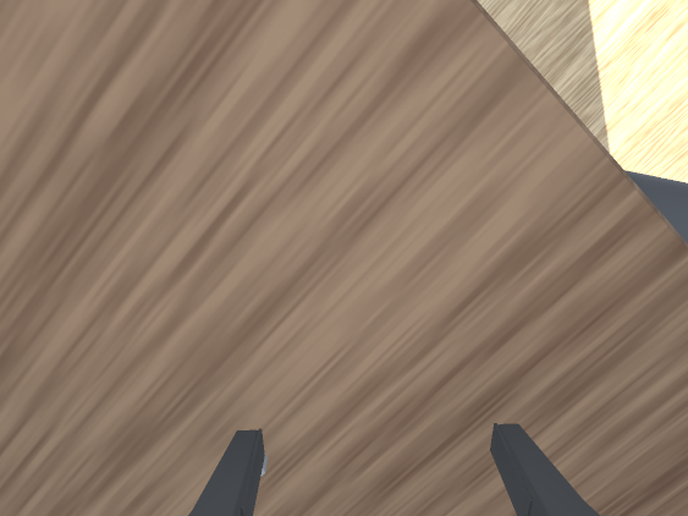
straight-line distance the surface at (334, 369) to the surface at (163, 407):
60 mm
nearest pick (the surface at (236, 206), the surface at (658, 108)):
the surface at (236, 206)
depth reading for the surface at (334, 369):
144 mm
the surface at (258, 207) or the surface at (163, 407) farther away:
the surface at (163, 407)
